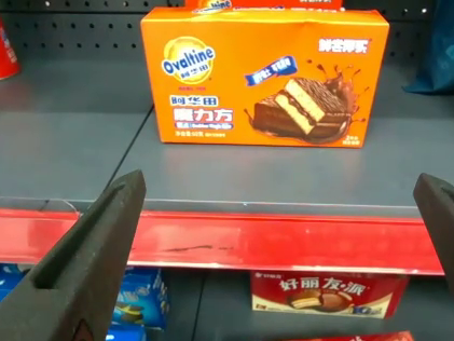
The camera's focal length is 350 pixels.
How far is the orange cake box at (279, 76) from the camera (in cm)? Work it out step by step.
Real span ~ 18.5 cm
Edge pixels: (149, 73), (377, 79)
Span in the image = sqrt((377 - 149)**2 + (79 - 73)**2) = 228 px
Depth = focal length * real span / span in the image = 350 * 18.5 / 228 = 28.4 cm
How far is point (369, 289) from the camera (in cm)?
60.6
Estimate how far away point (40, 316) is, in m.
0.067
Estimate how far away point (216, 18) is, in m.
0.266
